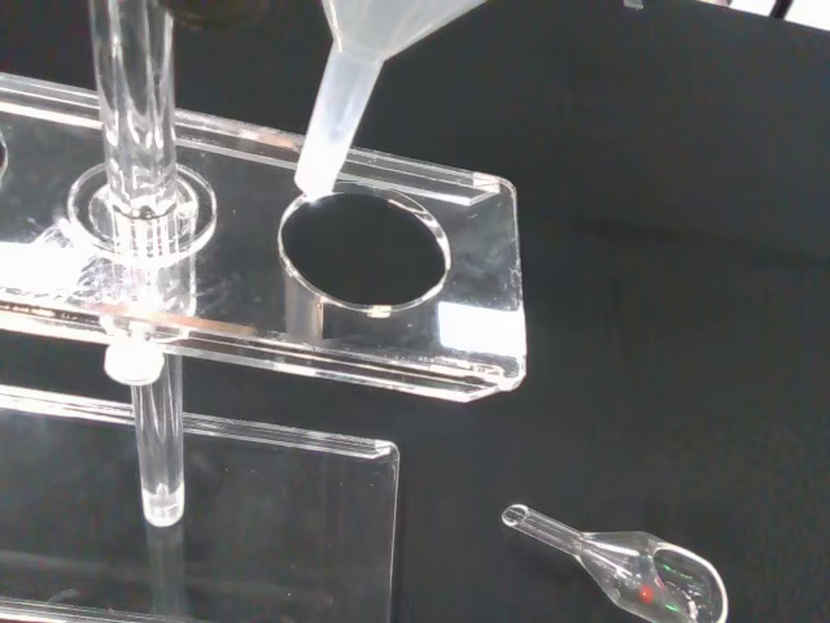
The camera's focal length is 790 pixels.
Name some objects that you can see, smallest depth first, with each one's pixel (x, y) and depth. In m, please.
1. clear glass tube: [131, 39]; 0.165 m
2. clear acrylic rack: [156, 234]; 0.196 m
3. small glass funnel: [650, 578]; 0.359 m

